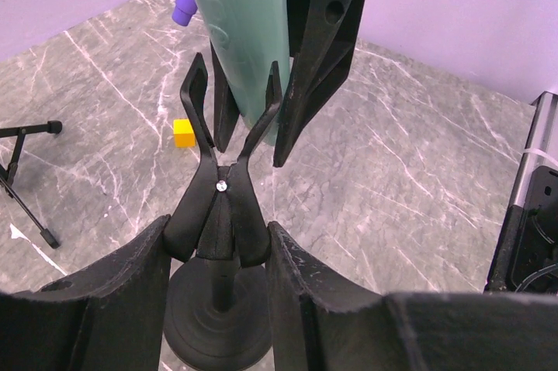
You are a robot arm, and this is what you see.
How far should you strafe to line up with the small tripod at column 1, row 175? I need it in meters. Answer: 0.230 meters left
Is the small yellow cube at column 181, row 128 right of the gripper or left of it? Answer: left
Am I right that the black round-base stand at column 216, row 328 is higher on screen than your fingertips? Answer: no
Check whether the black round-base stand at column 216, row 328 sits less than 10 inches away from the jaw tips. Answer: yes
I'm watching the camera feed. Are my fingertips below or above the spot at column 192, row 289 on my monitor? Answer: above
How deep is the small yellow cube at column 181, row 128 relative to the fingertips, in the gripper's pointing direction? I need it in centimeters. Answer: 23.4 centimeters
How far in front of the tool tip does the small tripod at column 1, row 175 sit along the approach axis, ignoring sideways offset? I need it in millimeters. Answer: 137 millimeters
